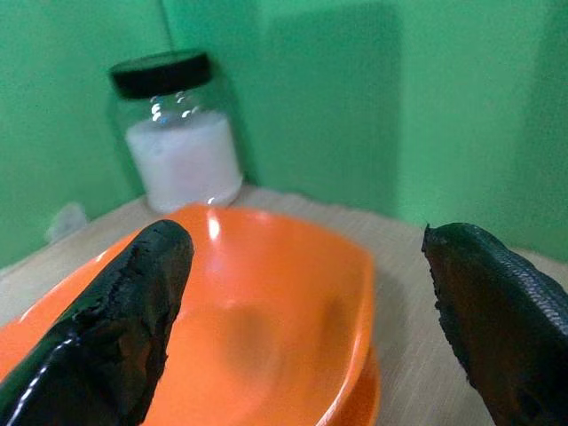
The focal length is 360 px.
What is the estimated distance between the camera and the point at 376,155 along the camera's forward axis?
0.991 ft

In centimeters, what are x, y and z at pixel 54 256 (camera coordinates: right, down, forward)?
(-23.7, 4.9, 37.0)

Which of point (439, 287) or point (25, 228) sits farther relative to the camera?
point (25, 228)

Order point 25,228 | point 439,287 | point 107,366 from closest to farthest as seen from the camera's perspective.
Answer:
1. point 107,366
2. point 439,287
3. point 25,228

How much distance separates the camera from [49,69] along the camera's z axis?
1.126ft

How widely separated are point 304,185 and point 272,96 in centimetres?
9.5

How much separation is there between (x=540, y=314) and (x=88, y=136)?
1.361 feet

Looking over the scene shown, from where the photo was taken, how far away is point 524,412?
6.4 centimetres

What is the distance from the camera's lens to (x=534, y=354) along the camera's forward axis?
6.1 centimetres

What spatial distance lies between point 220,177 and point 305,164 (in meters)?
0.088

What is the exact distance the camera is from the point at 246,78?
1.178 ft

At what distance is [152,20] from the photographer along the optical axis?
0.386m

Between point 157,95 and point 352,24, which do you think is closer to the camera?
point 352,24

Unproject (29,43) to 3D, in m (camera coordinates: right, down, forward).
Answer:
(-0.233, -0.152, 0.329)

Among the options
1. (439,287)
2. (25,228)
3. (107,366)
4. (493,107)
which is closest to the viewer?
(107,366)

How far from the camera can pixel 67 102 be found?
1.177ft

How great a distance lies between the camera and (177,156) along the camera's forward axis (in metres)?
0.345

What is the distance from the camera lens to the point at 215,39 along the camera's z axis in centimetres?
36.3

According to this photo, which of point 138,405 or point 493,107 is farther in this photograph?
point 493,107

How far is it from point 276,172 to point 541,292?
1.124 ft

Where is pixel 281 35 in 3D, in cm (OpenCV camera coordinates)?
(-0.2, -14.8, 30.6)

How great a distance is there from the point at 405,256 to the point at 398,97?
12.3 cm

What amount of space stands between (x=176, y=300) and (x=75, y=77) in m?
0.362
